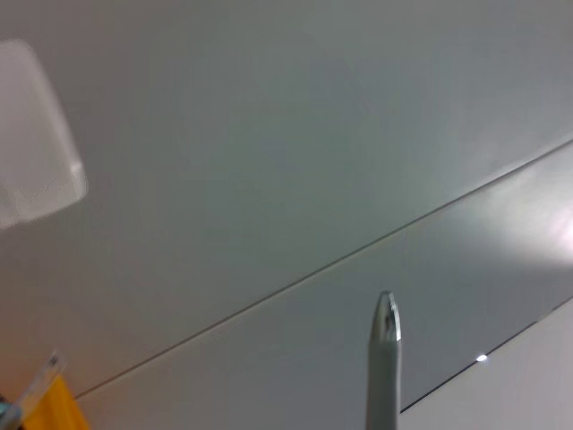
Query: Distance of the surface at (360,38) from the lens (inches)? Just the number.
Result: 19.2
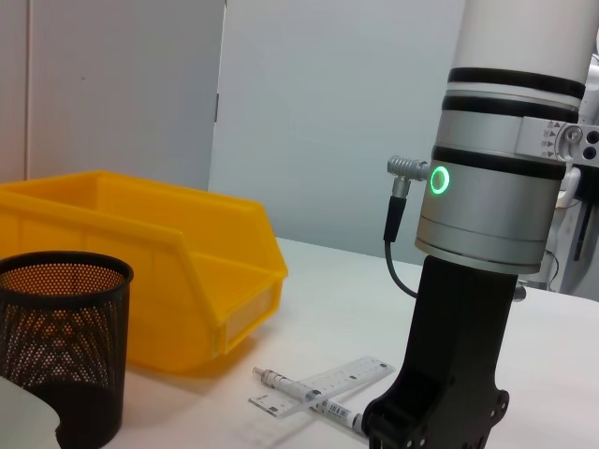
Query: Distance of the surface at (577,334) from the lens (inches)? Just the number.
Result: 25.1
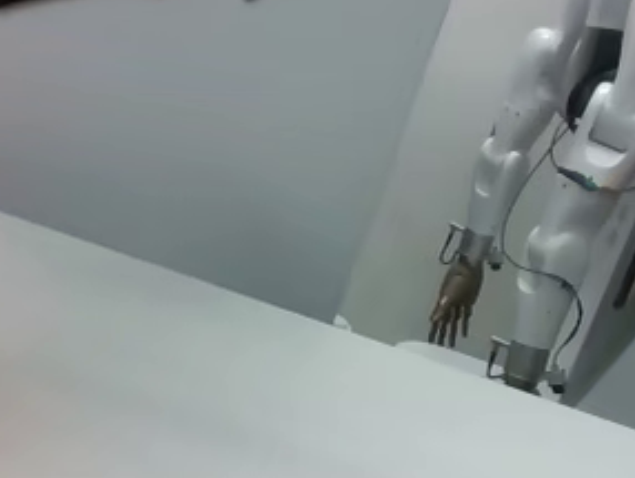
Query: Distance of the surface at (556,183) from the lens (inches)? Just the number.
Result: 73.3
